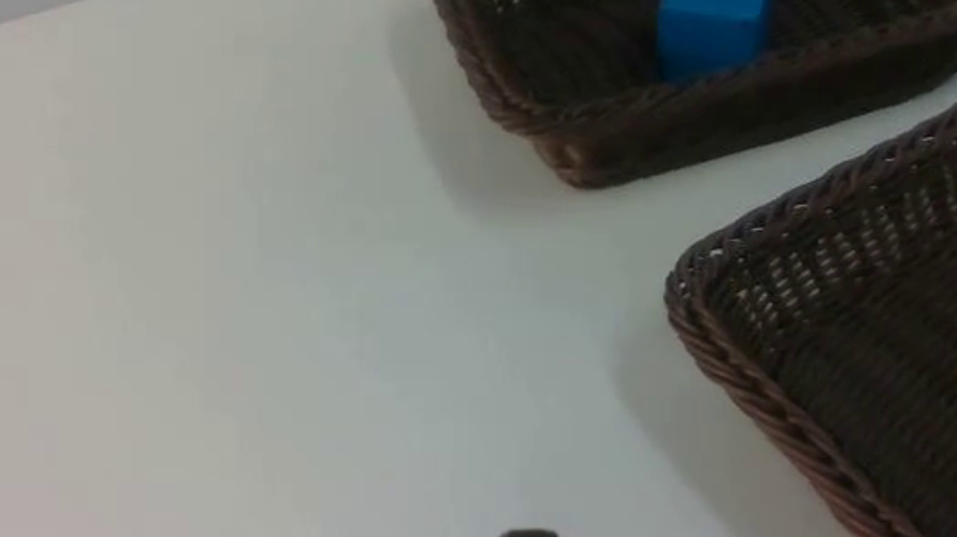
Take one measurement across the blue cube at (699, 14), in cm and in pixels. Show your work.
True size ≈ 5.3 cm
Endpoints: (660, 10), (767, 21)
Apparent size = √((767 - 660)² + (21 - 10)²) = 108 px
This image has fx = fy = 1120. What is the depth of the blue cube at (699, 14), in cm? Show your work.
Distance from the camera = focal length × true size / apparent size = 1120 × 5.3 / 108 = 55.0 cm
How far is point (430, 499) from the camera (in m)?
0.46
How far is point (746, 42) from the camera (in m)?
0.55
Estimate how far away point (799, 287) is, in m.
0.48
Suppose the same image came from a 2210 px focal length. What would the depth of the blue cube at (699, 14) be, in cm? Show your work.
Distance from the camera = focal length × true size / apparent size = 2210 × 5.3 / 108 = 108.5 cm
